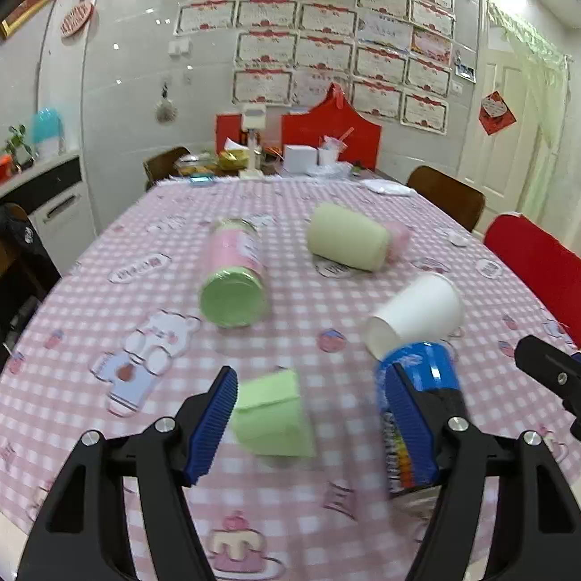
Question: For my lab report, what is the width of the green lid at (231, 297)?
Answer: Roughly 0.062 meters.

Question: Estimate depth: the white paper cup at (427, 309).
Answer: Roughly 0.239 meters.

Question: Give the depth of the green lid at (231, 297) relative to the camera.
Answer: Roughly 0.251 meters.

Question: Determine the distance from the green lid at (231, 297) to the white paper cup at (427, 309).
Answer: Roughly 0.183 meters.

